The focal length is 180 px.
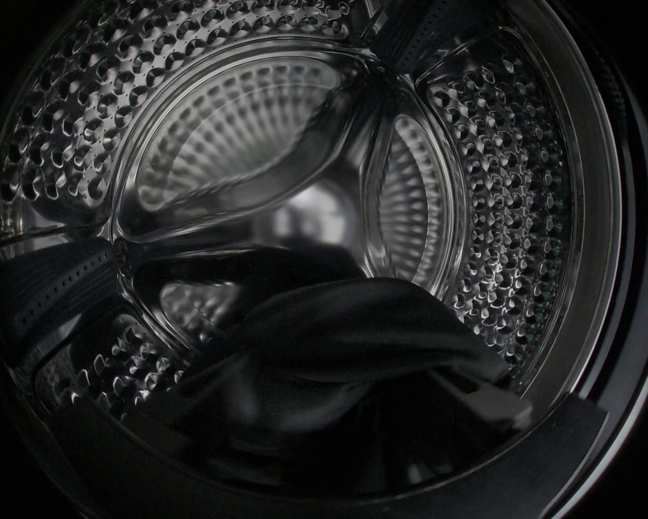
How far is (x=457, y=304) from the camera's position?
22.4 cm

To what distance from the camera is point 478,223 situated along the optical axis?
0.702 feet

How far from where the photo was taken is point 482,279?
7.94 inches
